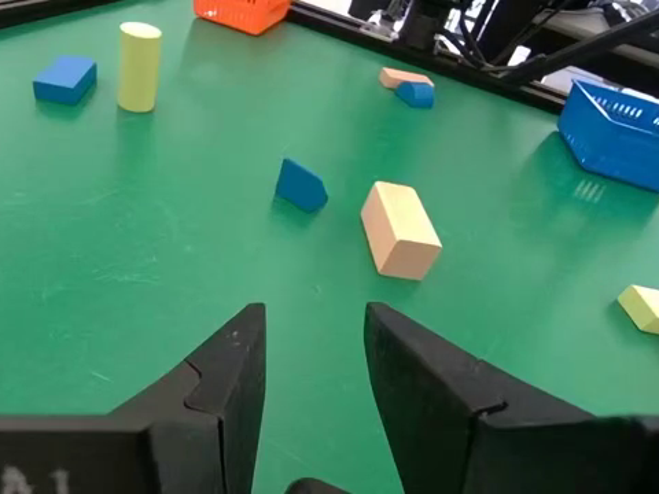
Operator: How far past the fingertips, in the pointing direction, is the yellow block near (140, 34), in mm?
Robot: It's 261 mm.
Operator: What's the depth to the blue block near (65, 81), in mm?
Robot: Depth: 340 mm.
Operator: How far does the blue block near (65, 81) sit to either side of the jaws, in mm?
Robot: Best guess: 170 mm left.
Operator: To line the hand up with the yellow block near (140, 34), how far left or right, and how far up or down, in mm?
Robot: I'd say 107 mm left and 94 mm up.
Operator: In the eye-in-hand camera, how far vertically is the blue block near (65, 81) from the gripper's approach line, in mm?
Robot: 62 mm up in the tool frame.
